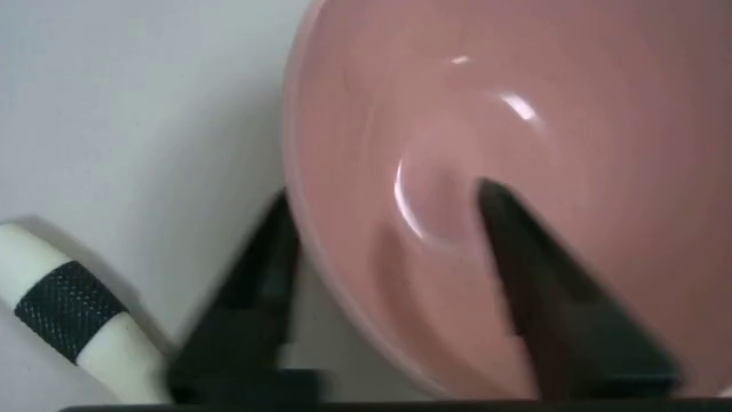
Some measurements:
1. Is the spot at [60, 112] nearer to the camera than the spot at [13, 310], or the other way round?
the spot at [13, 310]
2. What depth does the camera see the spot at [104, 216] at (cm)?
roughly 14.6 cm
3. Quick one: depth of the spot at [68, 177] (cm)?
roughly 14.8 cm
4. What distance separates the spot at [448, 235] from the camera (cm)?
roughly 17.2 cm
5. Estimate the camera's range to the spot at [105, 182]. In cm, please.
roughly 15.0 cm
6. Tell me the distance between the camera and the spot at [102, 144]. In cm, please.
roughly 15.4 cm
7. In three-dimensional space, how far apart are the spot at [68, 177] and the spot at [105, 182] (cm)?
roughly 1.4 cm
